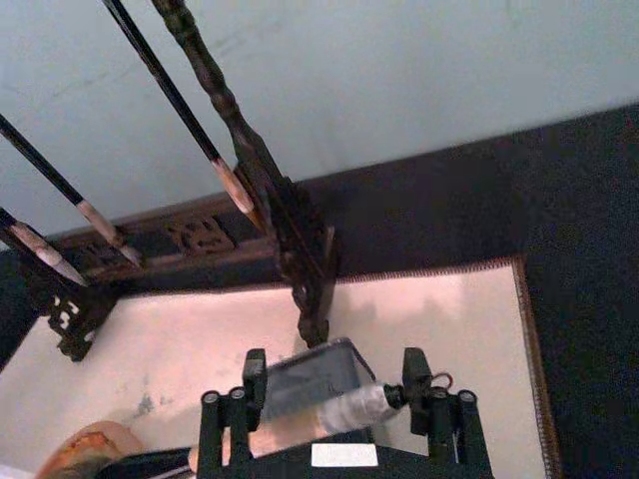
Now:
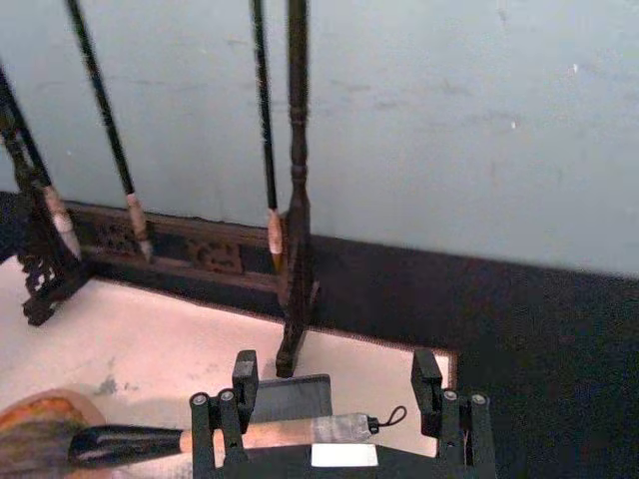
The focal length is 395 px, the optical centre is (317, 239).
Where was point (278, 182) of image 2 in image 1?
[263, 132]
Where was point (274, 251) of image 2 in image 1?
[244, 210]
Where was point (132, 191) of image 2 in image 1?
[79, 199]
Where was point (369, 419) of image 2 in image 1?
[390, 390]
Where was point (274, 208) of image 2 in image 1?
[216, 159]
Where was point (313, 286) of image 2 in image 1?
[326, 234]
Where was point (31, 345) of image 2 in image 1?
[76, 382]
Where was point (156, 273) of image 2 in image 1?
[174, 274]
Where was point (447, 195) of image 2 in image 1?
[458, 66]
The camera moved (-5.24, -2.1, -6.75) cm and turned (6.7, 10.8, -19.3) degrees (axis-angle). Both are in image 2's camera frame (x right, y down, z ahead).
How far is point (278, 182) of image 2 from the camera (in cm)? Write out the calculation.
Match in image 1: (263, 132)
Lens distortion: small
With the camera's turn undone = (263, 132) rotated by (-6.7, -10.8, 19.3) degrees = (220, 152)
Parallax in x = 220 - 278 = -58 px
Pixels from centre = 220 - 317 = -97 px
Depth = (focal length * move right - pixels from centre * move ahead) / parallax = (395 * (-5.24) - (-97) * (-6.75)) / (-58) = (-2069.8 - 654.75) / (-58) = -2724.55 / (-58) = 47.0 cm
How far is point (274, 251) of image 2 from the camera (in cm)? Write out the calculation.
Match in image 1: (244, 210)
Lens distortion: small
With the camera's turn undone = (244, 210) rotated by (-6.7, -10.8, 19.3) degrees = (172, 219)
Parallax in x = 172 - 274 = -102 px
Pixels from centre = 172 - 317 = -145 px
Depth = (focal length * move right - pixels from centre * move ahead) / parallax = (395 * (-5.24) - (-145) * (-6.75)) / (-102) = (-2069.8 - 978.75) / (-102) = -3048.55 / (-102) = 29.9 cm
